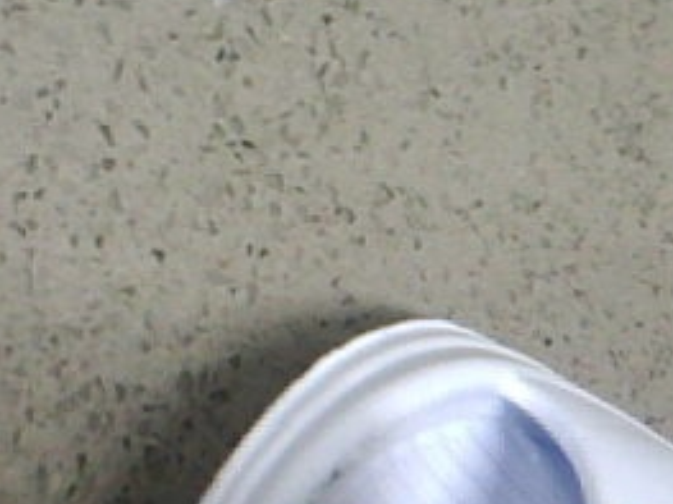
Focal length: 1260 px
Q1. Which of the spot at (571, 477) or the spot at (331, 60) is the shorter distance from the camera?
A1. the spot at (571, 477)

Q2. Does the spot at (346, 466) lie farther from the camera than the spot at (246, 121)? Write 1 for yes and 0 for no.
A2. 0

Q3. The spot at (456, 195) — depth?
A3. 213 mm

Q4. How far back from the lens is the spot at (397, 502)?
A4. 165 mm

